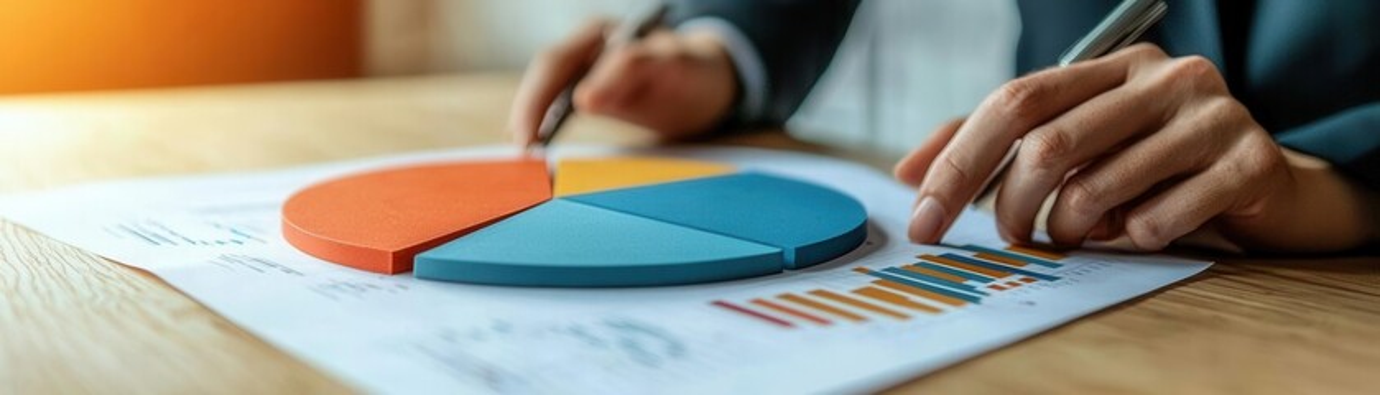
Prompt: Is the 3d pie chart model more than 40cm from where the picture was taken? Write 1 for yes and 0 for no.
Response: 1

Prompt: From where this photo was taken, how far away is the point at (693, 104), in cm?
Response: About 102.2cm.

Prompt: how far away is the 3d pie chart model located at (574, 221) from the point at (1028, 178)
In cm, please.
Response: About 15.2cm.

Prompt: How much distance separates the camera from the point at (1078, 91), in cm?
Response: About 69.6cm.

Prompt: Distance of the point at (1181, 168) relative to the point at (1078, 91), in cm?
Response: About 4.4cm.

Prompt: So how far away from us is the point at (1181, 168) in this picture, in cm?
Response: About 68.0cm.

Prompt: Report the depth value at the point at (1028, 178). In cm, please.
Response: About 68.4cm.

